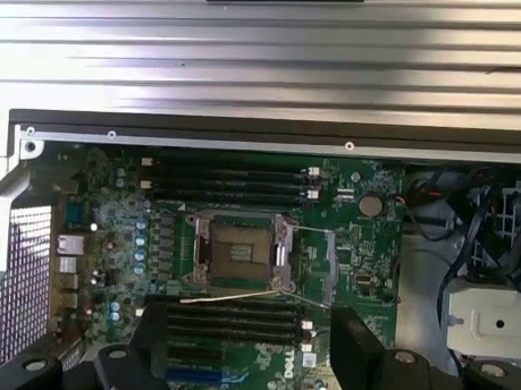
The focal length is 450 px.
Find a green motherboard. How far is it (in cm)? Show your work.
Pixel: (278, 236)
Edges: (77, 283), (396, 300)
Span in the image = √((396 − 77)² + (300 − 283)²) = 319 px
True span ≈ 28.8 cm
Depth = focal length × true span / span in the image = 450 × 28.8 / 319 = 40.6 cm
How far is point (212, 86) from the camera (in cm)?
43.2
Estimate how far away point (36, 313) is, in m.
0.359
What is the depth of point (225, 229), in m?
0.408
